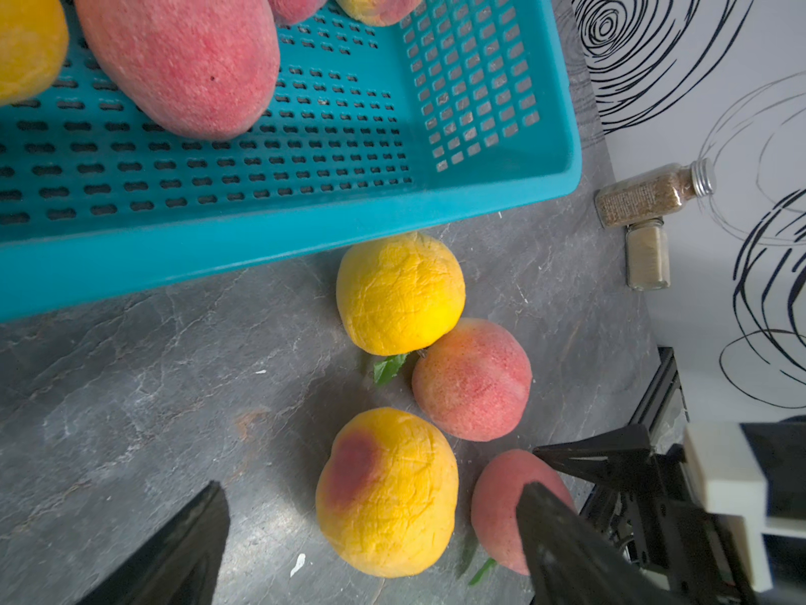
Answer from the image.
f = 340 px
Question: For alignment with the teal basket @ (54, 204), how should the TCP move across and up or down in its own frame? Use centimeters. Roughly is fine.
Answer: 14 centimeters to the left, 6 centimeters up

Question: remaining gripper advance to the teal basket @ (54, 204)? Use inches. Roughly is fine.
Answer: approximately 3 inches

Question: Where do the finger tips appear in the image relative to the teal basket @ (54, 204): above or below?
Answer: below

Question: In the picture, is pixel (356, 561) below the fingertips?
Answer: yes

